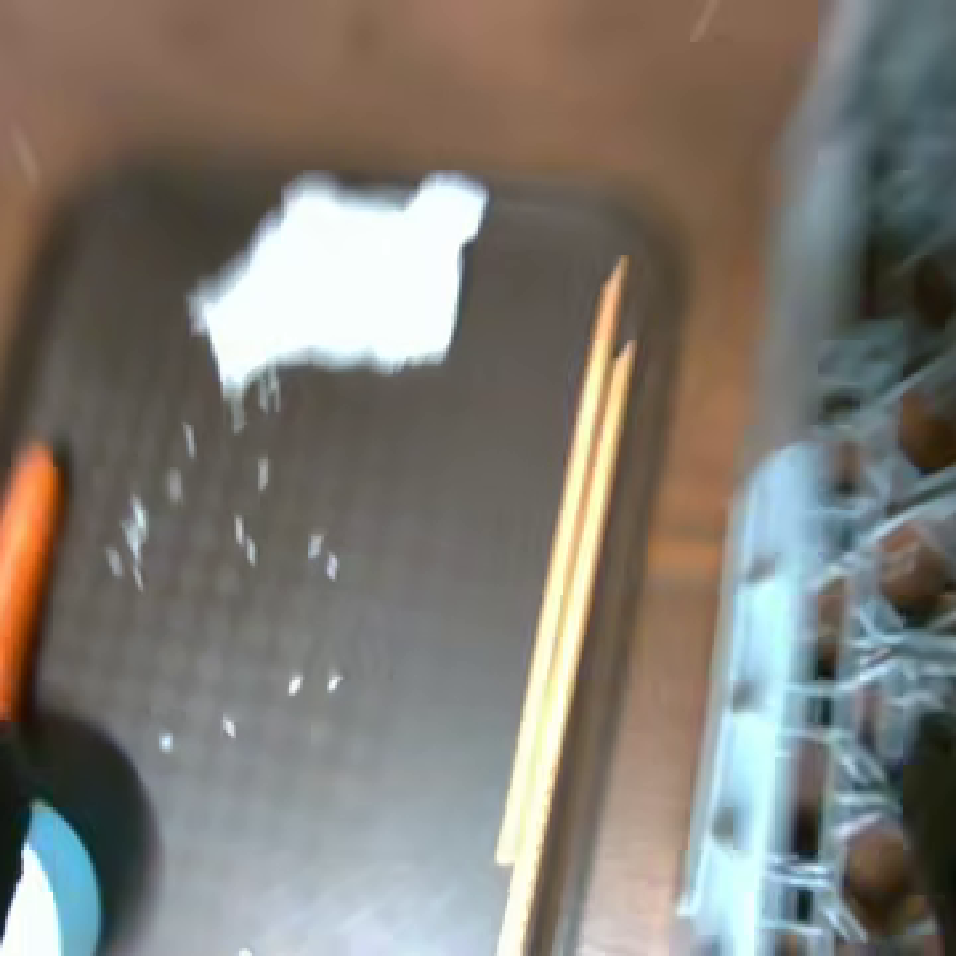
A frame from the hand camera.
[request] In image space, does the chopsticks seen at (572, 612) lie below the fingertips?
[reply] No.
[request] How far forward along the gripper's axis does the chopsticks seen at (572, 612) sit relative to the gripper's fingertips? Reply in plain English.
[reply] 21.6 cm forward.
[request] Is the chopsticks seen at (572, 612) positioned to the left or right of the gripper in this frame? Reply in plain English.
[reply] My answer: right.
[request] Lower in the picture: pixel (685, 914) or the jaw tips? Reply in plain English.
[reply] Pixel (685, 914) is lower in the picture.
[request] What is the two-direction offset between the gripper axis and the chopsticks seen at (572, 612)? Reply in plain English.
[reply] Move the gripper 3.9 cm right and 12.0 cm down.
